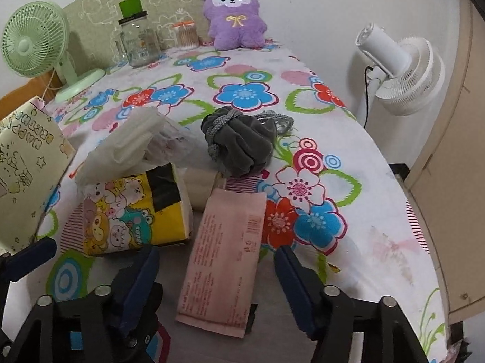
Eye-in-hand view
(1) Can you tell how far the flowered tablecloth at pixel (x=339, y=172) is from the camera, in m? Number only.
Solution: 0.155
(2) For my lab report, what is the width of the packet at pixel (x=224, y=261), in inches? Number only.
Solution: 1.5
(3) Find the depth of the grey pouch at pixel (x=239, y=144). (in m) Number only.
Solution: 0.150
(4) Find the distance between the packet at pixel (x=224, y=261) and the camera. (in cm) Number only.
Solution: 11.7
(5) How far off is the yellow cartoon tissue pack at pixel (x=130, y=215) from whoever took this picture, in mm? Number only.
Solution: 124
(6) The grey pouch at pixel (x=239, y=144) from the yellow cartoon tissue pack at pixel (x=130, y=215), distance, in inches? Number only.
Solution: 3.5
